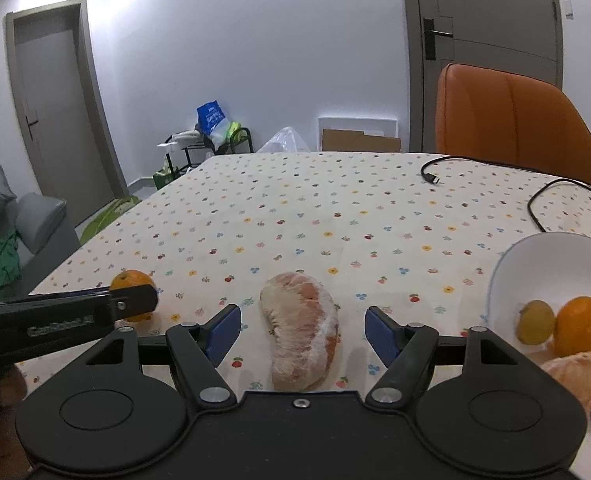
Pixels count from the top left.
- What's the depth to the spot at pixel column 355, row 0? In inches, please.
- Roughly 44.1 inches from the viewpoint.
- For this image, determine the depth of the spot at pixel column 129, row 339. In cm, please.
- It's 7.5 centimeters away.
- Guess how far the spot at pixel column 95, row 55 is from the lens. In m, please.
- That's 1.702 meters.
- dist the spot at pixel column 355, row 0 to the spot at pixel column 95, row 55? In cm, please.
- 215.6 centimeters
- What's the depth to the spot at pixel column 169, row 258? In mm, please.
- The depth is 264 millimeters.
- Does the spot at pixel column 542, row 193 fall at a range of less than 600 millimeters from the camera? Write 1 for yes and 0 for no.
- 1
